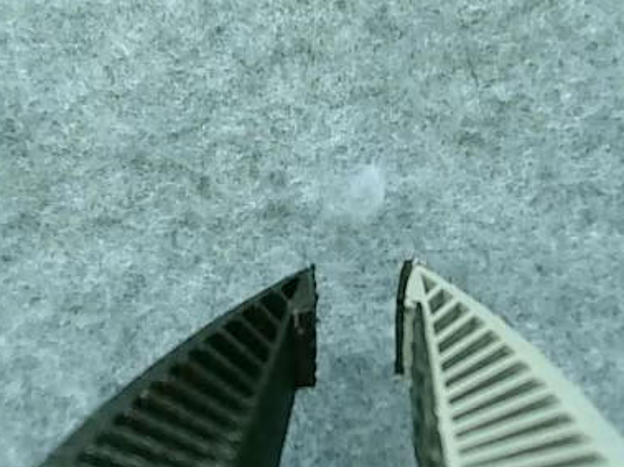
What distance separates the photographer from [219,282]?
0.142 m

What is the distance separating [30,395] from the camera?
0.149 m

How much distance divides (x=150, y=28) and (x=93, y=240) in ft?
0.141

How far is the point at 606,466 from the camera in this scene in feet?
0.273

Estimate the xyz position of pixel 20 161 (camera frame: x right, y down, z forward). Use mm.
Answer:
(-58, -14, 150)

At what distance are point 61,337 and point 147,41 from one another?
0.060 m

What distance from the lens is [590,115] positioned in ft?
0.433

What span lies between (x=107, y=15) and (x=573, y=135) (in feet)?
0.306

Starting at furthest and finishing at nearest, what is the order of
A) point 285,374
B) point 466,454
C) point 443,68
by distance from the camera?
point 443,68, point 285,374, point 466,454

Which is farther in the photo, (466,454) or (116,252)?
(116,252)

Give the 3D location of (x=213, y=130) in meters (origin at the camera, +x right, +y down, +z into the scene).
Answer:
(-0.019, -0.020, 0.143)

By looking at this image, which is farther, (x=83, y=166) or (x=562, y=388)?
(x=83, y=166)

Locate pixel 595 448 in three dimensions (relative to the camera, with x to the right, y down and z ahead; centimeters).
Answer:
(3.2, 2.4, 8.6)

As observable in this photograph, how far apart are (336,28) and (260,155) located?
1.11 inches

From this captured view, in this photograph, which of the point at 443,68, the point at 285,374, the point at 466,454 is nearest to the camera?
the point at 466,454

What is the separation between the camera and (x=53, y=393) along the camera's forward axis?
148 mm

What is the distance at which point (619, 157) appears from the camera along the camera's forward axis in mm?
131

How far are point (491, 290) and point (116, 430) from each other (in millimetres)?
70

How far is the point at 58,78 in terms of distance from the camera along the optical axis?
0.491ft

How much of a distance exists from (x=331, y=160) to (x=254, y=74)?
23 millimetres

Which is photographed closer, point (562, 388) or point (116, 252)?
point (562, 388)

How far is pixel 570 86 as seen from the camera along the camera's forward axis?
0.132 m

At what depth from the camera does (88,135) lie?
0.486ft
